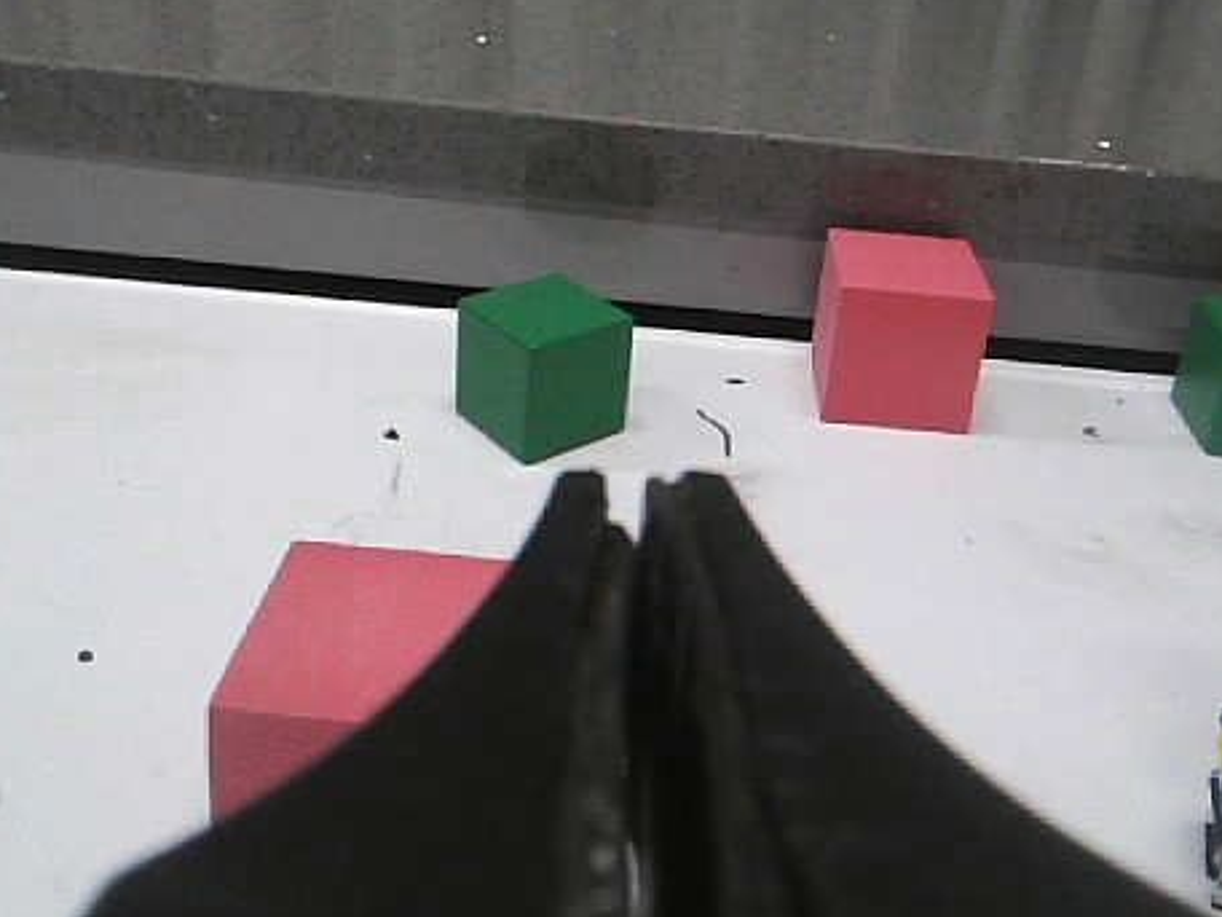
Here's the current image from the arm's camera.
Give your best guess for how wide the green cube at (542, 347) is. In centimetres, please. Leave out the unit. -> 6.5
